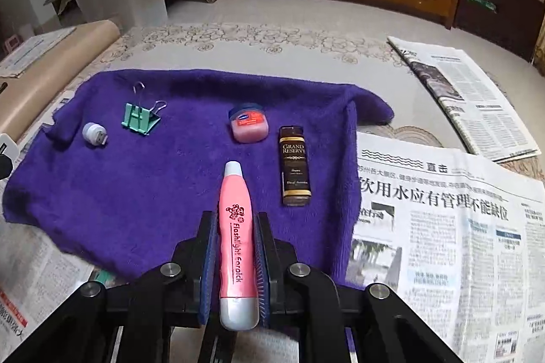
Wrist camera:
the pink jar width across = 0.034 m.
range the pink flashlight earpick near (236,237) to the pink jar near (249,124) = 0.141 m.
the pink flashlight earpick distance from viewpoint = 0.112 m.
